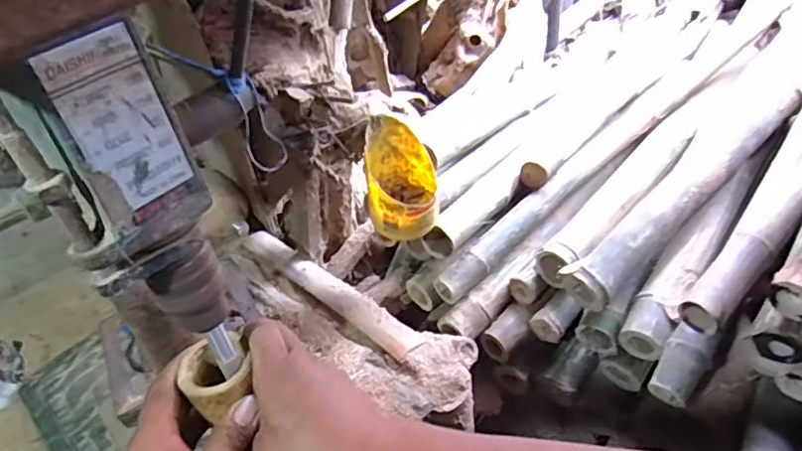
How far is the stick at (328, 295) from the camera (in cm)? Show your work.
Endpoints: (254, 232), (412, 349)
True span ≈ 28.5 cm
Apparent span = √((412 - 254)² + (349 - 232)²) = 197 px
Focal length ≈ 590 px
Depth = focal length × true span / apparent span = 590 × 28.5 / 197 = 85.4 cm
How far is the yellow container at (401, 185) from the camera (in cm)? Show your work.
Endpoints: (393, 115), (405, 241)
True span ≈ 16.6 cm
Apparent span = √((405 - 393)² + (241 - 115)²) = 127 px
Depth = focal length × true span / apparent span = 590 × 16.6 / 127 = 77.1 cm
